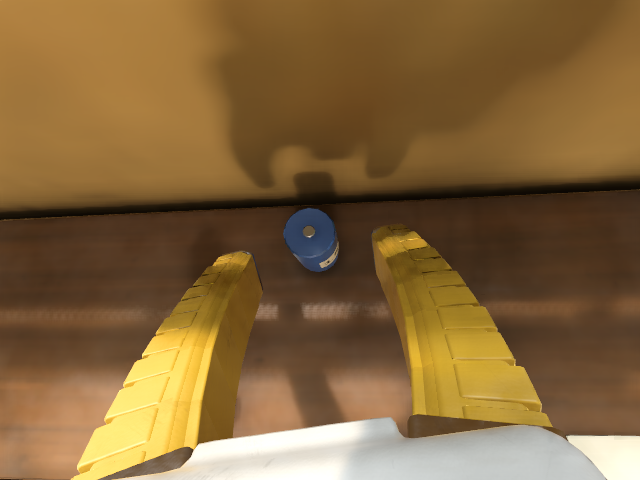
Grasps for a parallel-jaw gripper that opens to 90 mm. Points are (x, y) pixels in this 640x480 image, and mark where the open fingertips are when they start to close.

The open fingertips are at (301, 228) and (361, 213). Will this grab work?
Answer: No

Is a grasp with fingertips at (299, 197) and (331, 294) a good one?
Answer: No

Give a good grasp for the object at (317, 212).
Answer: [[265, 230], [366, 256]]

